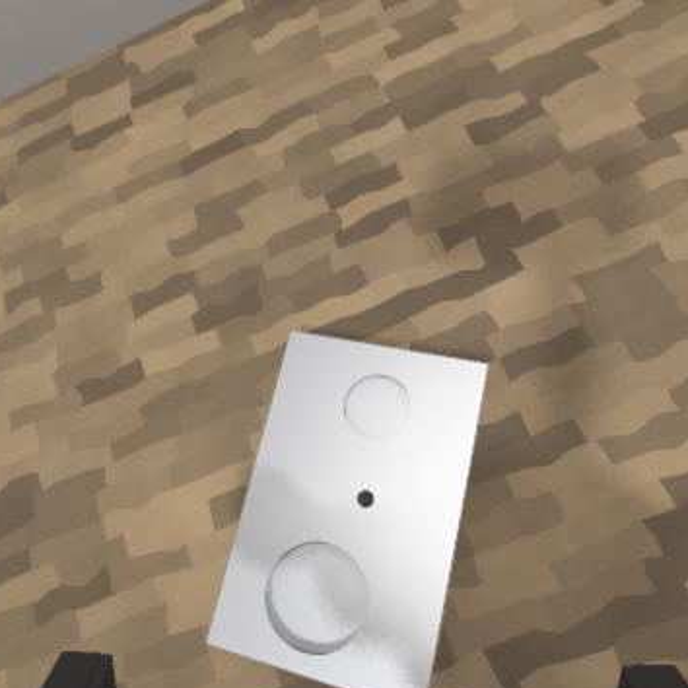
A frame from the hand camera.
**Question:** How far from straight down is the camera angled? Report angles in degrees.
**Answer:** 22 degrees

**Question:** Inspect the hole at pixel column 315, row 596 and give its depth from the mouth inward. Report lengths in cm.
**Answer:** 0.7cm

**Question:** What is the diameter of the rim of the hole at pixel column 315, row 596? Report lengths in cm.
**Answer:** 3.4cm

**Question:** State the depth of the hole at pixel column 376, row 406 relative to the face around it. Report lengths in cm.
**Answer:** 0.4cm

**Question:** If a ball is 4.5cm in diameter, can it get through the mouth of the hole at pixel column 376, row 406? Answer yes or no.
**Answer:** no

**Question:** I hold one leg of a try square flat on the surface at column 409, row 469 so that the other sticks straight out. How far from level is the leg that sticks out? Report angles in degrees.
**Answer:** 90 degrees

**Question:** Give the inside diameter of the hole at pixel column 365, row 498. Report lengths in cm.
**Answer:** 0.6cm

